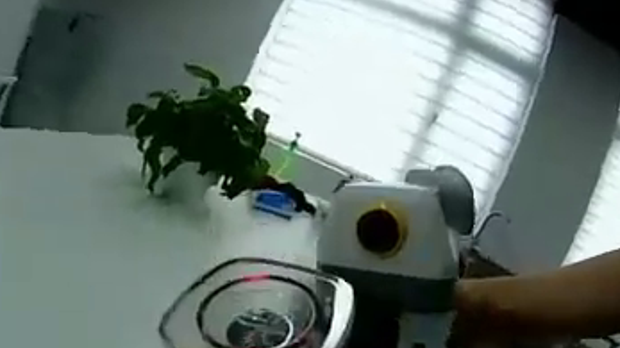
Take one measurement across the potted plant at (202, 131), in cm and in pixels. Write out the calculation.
True span ≈ 34.8 cm
Endpoints: (133, 131), (265, 131)
Apparent span = 265 − 133 = 132 px
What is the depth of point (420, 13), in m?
2.021
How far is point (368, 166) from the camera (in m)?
2.307
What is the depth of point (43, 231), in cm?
52.9
